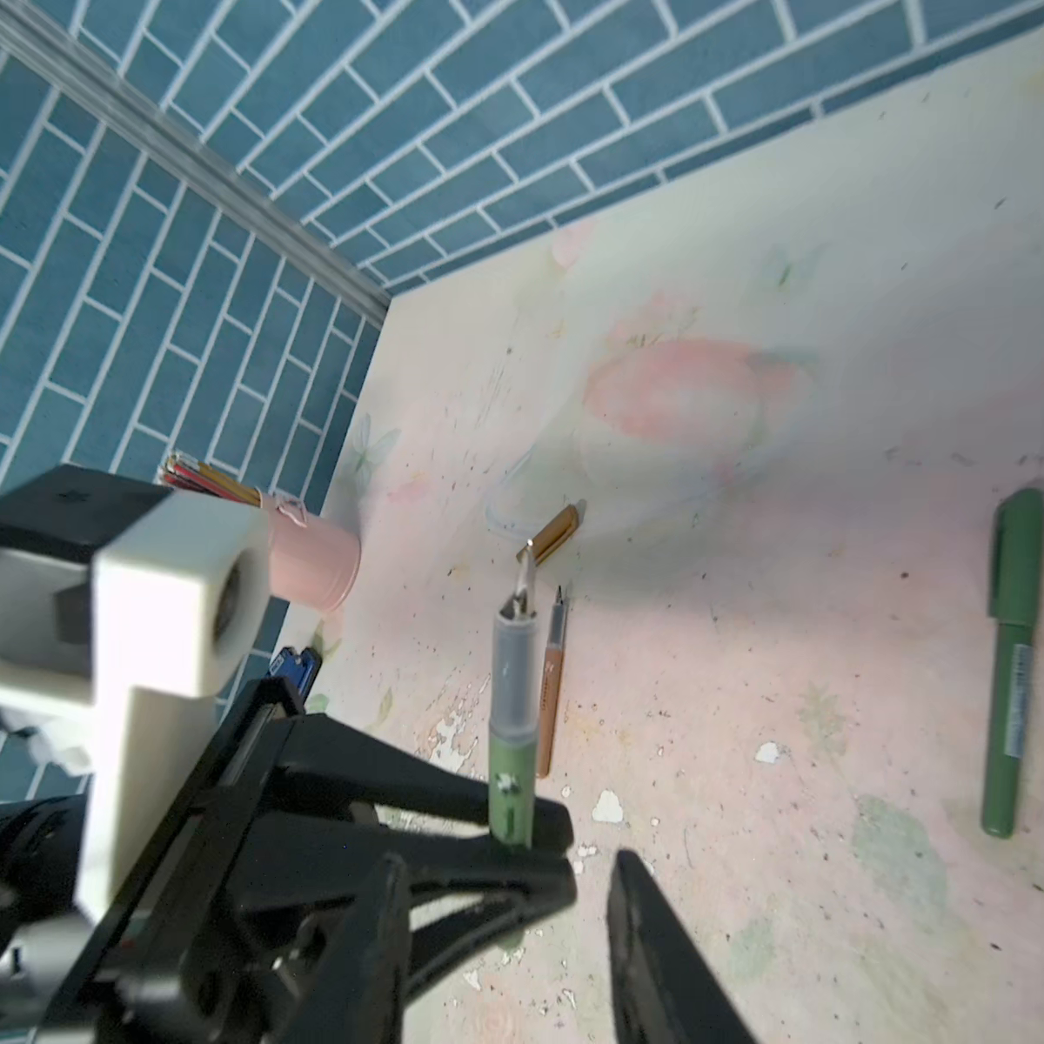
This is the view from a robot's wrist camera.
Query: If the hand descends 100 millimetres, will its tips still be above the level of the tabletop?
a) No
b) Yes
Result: b
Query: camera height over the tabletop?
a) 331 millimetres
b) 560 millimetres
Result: a
